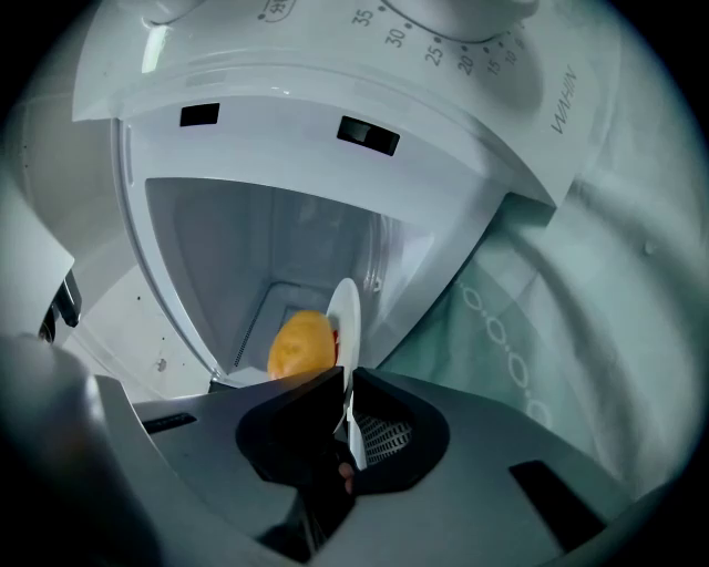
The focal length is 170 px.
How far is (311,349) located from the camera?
12.4 cm

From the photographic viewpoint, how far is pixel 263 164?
5.2 cm

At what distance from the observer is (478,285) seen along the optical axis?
0.09m

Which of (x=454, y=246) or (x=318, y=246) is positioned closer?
(x=454, y=246)

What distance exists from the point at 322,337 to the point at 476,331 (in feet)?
0.36

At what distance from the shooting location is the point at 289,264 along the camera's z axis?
0.39m

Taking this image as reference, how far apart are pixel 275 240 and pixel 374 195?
34.6cm

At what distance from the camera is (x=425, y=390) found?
7.0 centimetres

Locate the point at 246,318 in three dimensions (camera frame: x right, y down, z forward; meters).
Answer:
(-0.210, 0.063, 0.292)

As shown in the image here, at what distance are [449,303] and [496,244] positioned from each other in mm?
50

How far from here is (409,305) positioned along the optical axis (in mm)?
111

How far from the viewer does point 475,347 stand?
8.1 cm

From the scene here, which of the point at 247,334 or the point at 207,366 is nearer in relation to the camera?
the point at 207,366

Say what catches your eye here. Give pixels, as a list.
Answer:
- pale green patterned cloth [575, 331]

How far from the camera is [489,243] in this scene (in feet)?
0.27

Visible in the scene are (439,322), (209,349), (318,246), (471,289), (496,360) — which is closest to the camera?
(496,360)

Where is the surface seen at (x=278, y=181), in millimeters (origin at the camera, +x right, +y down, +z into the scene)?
(-30, -42, 58)

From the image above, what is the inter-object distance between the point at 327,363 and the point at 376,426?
60 mm
